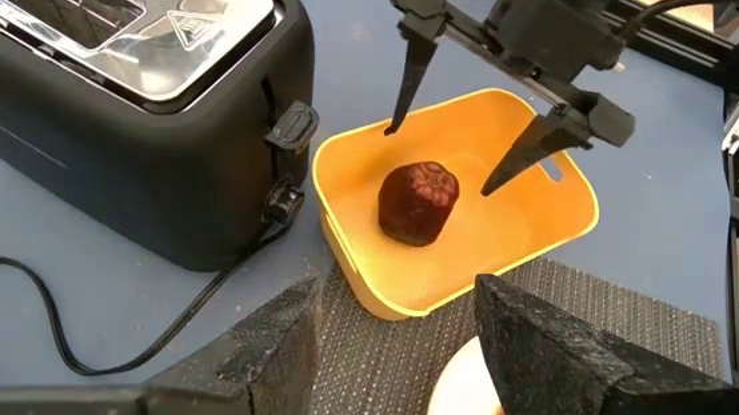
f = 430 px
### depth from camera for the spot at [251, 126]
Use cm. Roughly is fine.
In this image, the depth of the spot at [251, 126] is roughly 23 centimetres.

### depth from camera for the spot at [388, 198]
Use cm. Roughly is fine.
In this image, the depth of the spot at [388, 198] is roughly 34 centimetres.

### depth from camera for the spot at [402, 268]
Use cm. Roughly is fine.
In this image, the depth of the spot at [402, 268] is roughly 36 centimetres.

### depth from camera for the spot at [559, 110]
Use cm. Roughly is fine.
In this image, the depth of the spot at [559, 110] is roughly 28 centimetres.

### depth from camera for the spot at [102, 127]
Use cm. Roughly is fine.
In this image, the depth of the spot at [102, 127] is roughly 20 centimetres.

